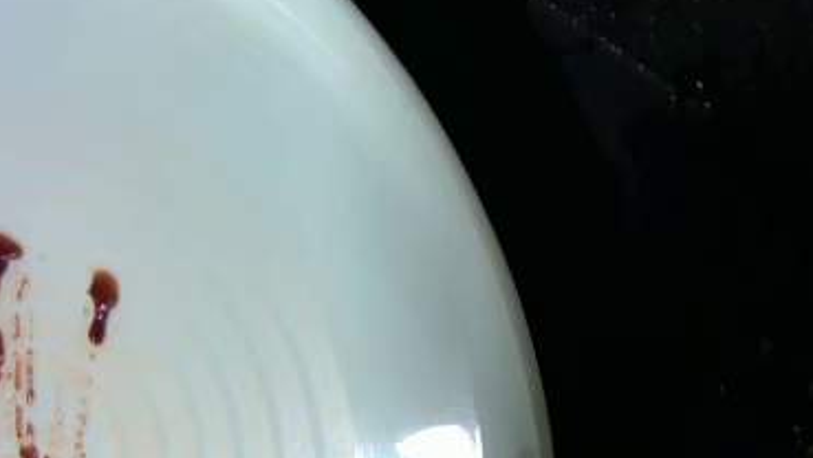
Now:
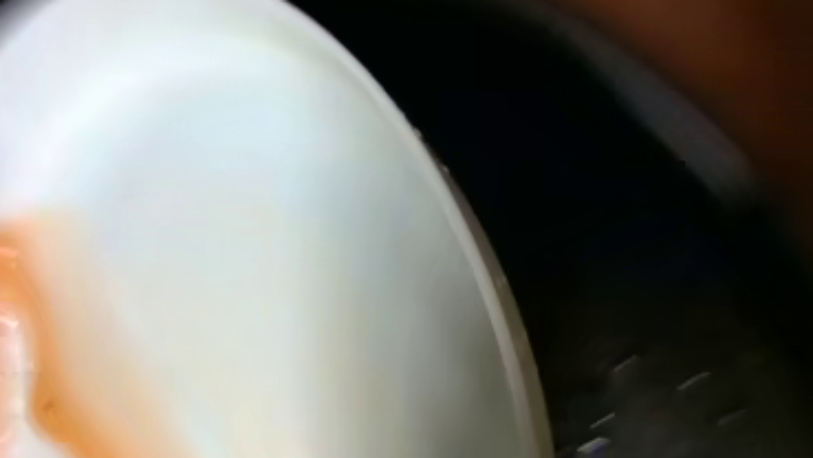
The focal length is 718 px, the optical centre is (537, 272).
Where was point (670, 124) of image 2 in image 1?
out of view
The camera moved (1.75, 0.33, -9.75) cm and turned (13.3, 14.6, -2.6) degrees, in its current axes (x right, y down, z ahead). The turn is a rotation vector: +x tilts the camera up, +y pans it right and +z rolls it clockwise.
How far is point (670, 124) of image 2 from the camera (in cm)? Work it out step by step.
Same point in image 1: out of view, so can't triangulate
Estimated depth: about 19.5 cm
